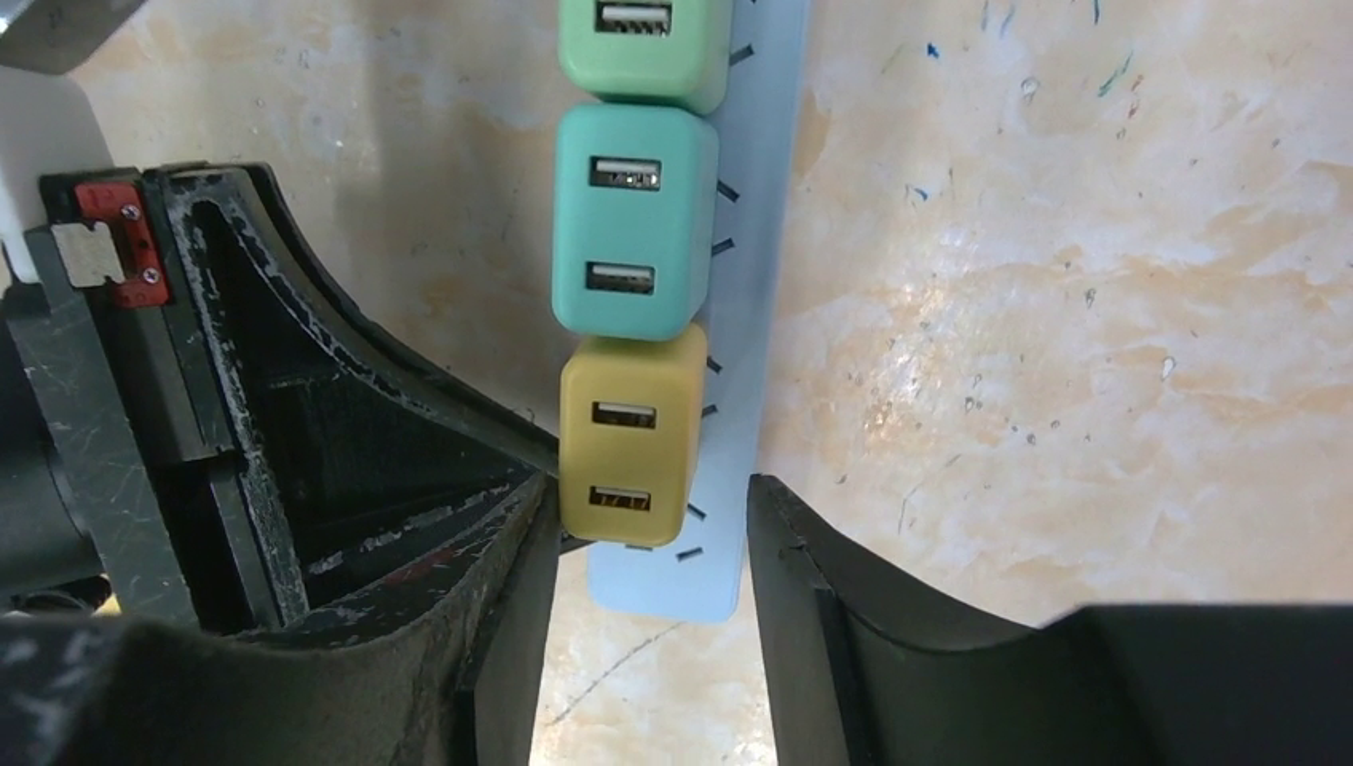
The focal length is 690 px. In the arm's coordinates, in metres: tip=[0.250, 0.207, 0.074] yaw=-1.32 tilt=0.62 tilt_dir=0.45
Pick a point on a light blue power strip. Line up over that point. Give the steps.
Light blue power strip: pixel (678, 581)
Going straight down, the gripper lands at: (658, 482)
Error right in the picture ~ 0.001 m
Error up in the picture ~ -0.046 m
Picture right, in the arm's axes = (cos(yaw), sin(yaw)) = (cos(-1.32), sin(-1.32)) = (0.248, -0.969)
Picture up, in the arm's axes = (-sin(yaw), cos(yaw)) = (0.969, 0.248)
Move = error right * picture right + error up * picture up = 0.001 * (0.248, -0.969) + (-0.046) * (0.969, 0.248) = (-0.044, -0.012) m
Target = tip + move = (0.250, 0.207) + (-0.044, -0.012) = (0.206, 0.195) m
Distance to move = sqrt((-0.044)**2 + (-0.012)**2) = 0.046 m
Lined up before the move (within 0.02 m)? 0.046 >= 0.02, so no
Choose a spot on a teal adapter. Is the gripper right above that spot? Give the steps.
Teal adapter: pixel (635, 152)
Going straight down, the gripper lands at: (658, 482)
Error right in the picture ~ -0.002 m
Error up in the picture ~ 0.066 m
Picture right, in the arm's axes = (cos(yaw), sin(yaw)) = (cos(-1.32), sin(-1.32)) = (0.248, -0.969)
Picture up, in the arm's axes = (-sin(yaw), cos(yaw)) = (0.969, 0.248)
Move = error right * picture right + error up * picture up = -0.002 * (0.248, -0.969) + 0.066 * (0.969, 0.248) = (0.063, 0.018) m
Target = tip + move = (0.250, 0.207) + (0.063, 0.018) = (0.313, 0.225) m
Distance to move = sqrt(0.063**2 + 0.018**2) = 0.066 m
Lined up (within 0.02 m)? 0.066 >= 0.02, so no
